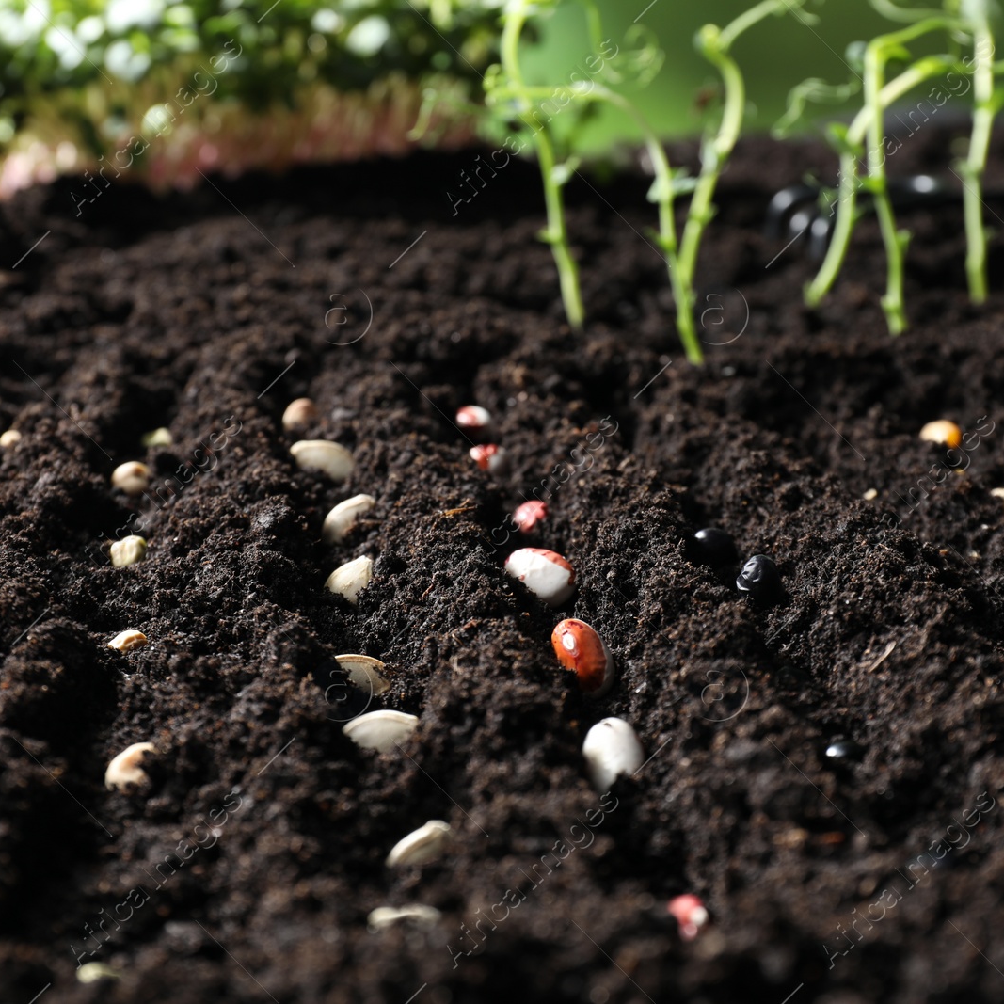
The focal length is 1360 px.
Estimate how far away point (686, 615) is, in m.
0.297
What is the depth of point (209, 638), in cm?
29.9
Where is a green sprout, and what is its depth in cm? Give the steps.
Pixel: (874, 155)
Edges: (892, 333), (901, 29)
Size in pixels = sqrt((901 - 892)^2 + (333 - 29)^2) = 304 px
True size: about 9.0 cm
Distance = focal length * true size / size in pixels = 1360 * 9.0 / 304 = 40.3 cm
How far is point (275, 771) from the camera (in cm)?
26.5
